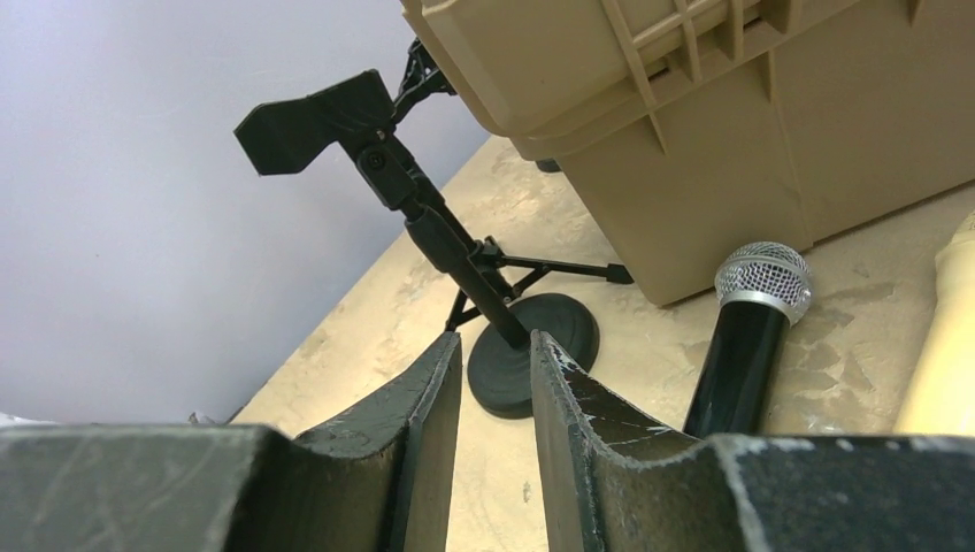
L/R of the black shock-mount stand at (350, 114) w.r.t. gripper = left
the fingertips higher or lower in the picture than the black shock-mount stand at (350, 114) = lower
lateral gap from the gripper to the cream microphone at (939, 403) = 17.8 centimetres to the right
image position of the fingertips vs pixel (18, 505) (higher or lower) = higher
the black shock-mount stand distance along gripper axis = 17.0 centimetres
